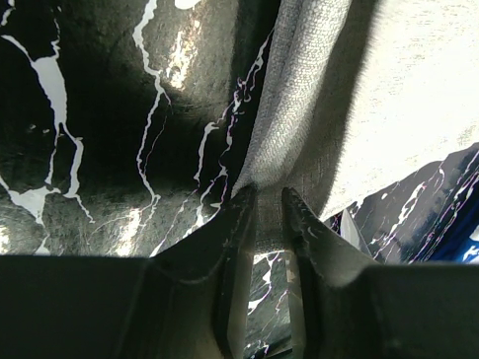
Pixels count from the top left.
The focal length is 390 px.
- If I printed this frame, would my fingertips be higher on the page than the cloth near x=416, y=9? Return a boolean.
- False
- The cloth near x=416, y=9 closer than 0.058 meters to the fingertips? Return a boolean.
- False
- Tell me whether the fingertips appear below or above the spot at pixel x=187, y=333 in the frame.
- Above
